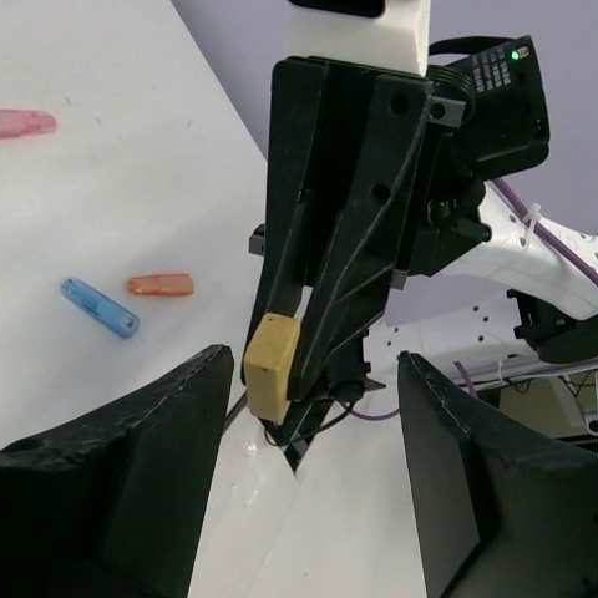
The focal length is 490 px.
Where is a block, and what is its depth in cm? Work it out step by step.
Position in the image: (270, 368)
Edges: (261, 418), (276, 314)
Size in pixels = sqrt((276 - 261)^2 + (418 - 314)^2) = 105 px
Real size: about 3.7 cm
Depth = focal length * real size / size in pixels = 490 * 3.7 / 105 = 17.3 cm
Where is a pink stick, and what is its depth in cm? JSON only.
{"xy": [10, 123], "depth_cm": 47.5}
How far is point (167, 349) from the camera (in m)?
0.560
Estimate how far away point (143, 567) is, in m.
0.084
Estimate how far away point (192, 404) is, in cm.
11.1
